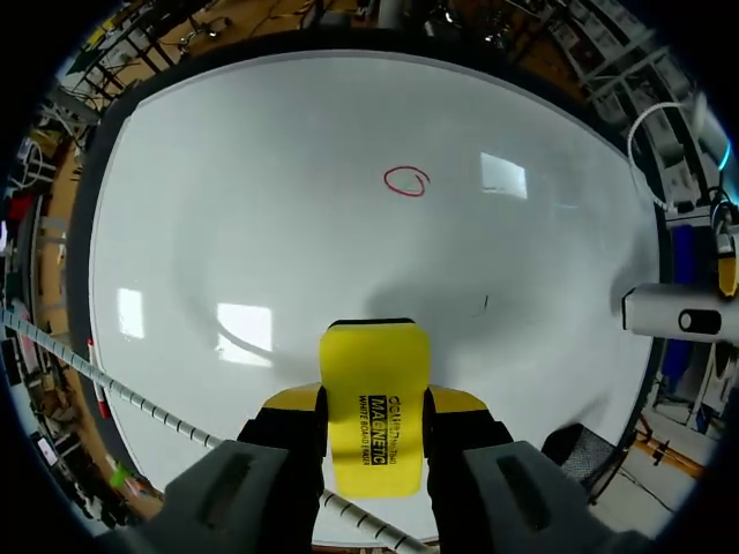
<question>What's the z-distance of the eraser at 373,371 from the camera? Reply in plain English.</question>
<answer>The eraser at 373,371 sits 9.3 cm from the camera.</answer>
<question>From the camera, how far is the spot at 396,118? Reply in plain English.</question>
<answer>The depth of the spot at 396,118 is 16.5 cm.</answer>
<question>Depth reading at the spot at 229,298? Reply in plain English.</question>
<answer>Measured from the camera, the spot at 229,298 is 15.9 cm away.</answer>
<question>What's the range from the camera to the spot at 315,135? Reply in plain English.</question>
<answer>From the lens, the spot at 315,135 is about 16.1 cm away.</answer>
